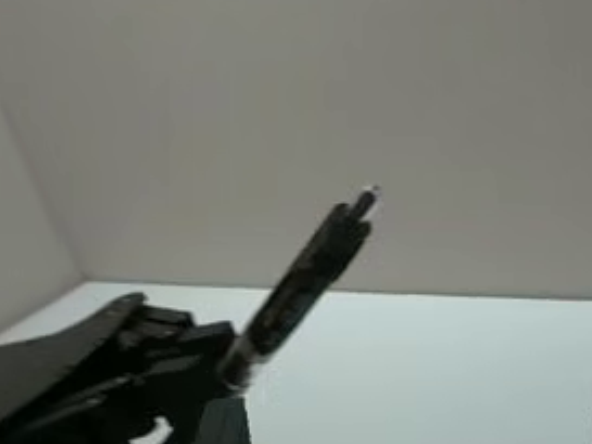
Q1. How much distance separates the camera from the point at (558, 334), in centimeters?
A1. Looks like 52 cm.

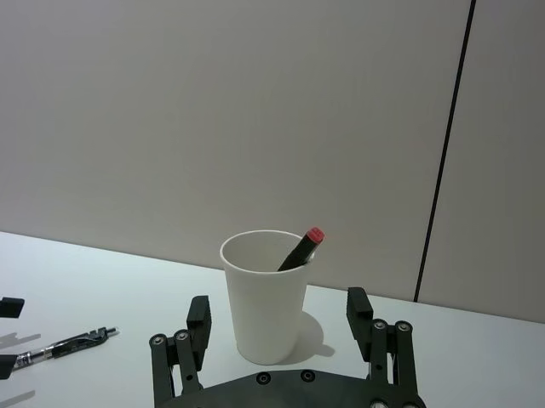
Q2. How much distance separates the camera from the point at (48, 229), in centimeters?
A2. Looks like 57 cm.

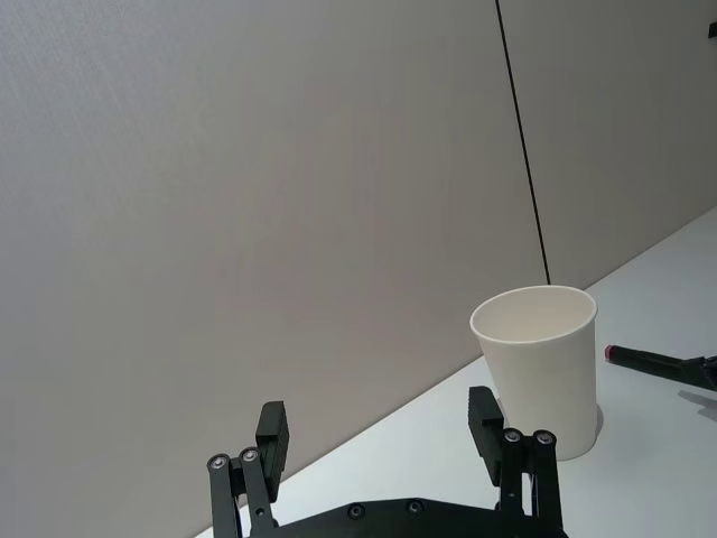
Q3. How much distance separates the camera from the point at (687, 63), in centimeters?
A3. Looks like 59 cm.

